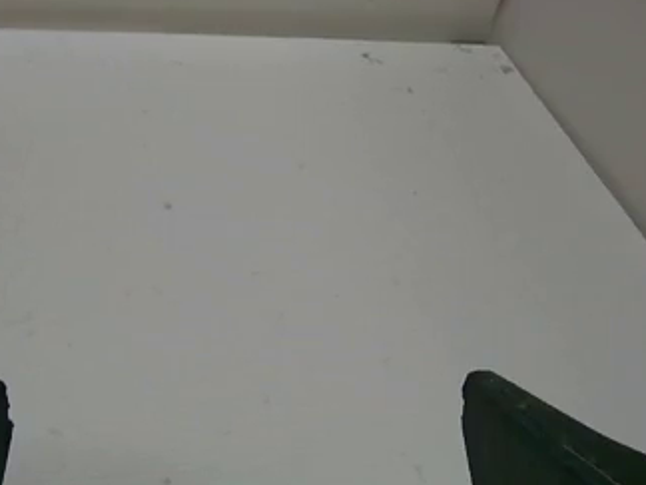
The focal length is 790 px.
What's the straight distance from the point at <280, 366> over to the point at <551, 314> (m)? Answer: It's about 0.142 m.
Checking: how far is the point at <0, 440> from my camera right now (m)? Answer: It's about 0.137 m away.
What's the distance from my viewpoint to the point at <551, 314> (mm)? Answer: The depth is 386 mm.
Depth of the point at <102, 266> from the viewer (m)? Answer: I'd estimate 0.343 m.
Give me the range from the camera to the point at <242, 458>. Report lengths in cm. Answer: About 28.8 cm from the camera.
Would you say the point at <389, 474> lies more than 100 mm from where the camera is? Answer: yes
